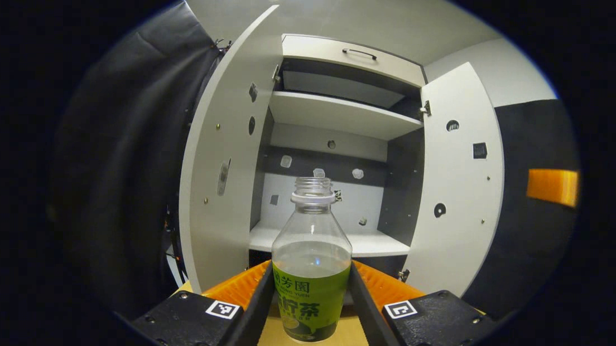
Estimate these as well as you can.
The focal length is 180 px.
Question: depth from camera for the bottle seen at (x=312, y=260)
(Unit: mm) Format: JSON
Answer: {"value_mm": 103}

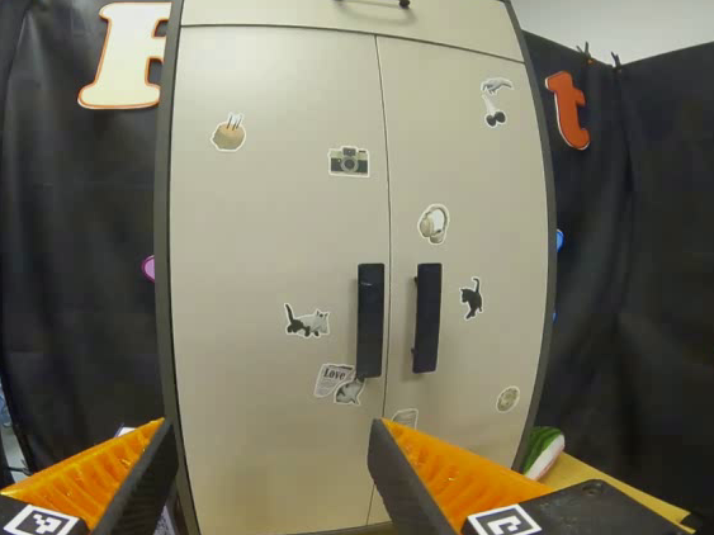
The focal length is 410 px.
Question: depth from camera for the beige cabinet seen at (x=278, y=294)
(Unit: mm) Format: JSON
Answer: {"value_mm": 414}

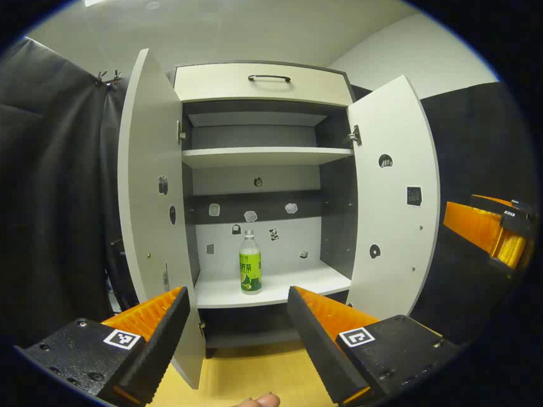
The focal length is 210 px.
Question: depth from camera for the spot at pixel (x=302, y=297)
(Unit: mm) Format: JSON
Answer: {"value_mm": 129}

